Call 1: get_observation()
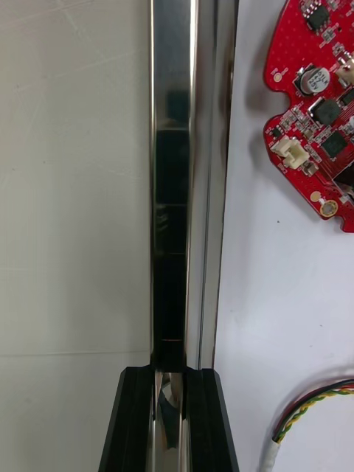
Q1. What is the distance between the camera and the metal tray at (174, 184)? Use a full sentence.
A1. The z-distance from the camera to the metal tray at (174, 184) is 8.6 centimetres.

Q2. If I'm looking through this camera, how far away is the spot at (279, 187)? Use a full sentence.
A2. The depth at the spot at (279, 187) is 10.3 centimetres.

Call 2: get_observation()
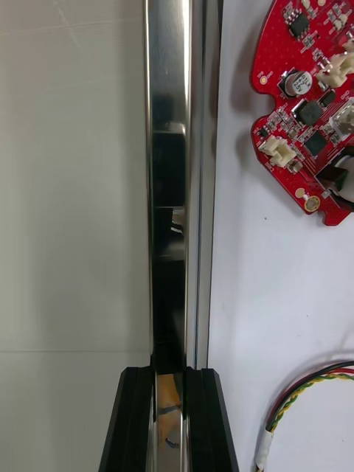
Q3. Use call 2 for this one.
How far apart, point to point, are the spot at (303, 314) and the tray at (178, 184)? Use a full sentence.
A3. The segment joining the spot at (303, 314) and the tray at (178, 184) has a length of 8.7 centimetres.

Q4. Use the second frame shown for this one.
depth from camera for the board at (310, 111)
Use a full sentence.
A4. The board at (310, 111) is at a depth of 10.0 centimetres.

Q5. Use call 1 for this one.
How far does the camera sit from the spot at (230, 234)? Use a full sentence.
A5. The depth of the spot at (230, 234) is 11.0 centimetres.

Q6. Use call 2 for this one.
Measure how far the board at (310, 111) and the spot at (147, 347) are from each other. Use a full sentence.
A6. From the board at (310, 111) to the spot at (147, 347) it is 11.7 centimetres.

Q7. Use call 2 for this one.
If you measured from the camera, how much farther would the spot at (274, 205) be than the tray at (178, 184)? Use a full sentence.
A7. Seen from the camera, the spot at (274, 205) lies further off than the tray at (178, 184) by about 2.8 centimetres.

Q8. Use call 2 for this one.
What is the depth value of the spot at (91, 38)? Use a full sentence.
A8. The spot at (91, 38) is at a depth of 10.0 centimetres.

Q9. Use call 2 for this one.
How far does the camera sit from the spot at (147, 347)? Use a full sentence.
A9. The distance from the camera to the spot at (147, 347) is 13.5 centimetres.

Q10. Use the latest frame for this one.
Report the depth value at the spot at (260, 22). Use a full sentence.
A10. The z-distance from the camera to the spot at (260, 22) is 9.7 centimetres.

